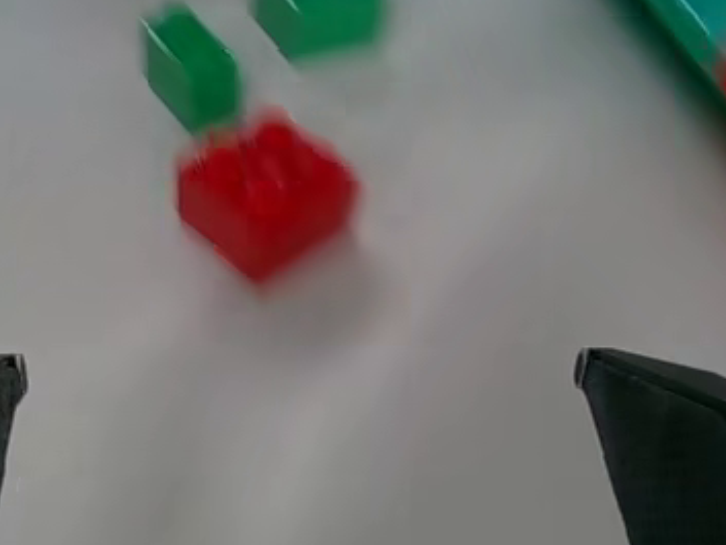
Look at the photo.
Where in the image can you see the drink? can't see any drink
